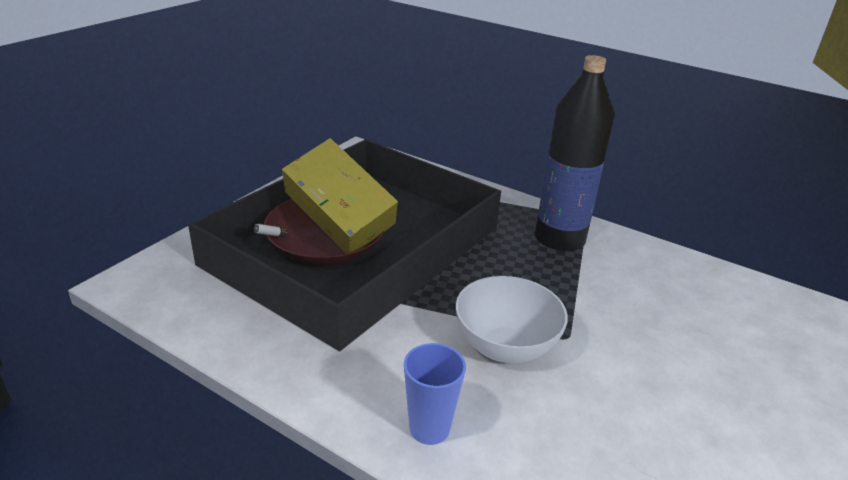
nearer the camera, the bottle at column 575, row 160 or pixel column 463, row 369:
Pixel column 463, row 369
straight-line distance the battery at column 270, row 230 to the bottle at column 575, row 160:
47.6 centimeters
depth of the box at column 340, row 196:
97.1 centimeters
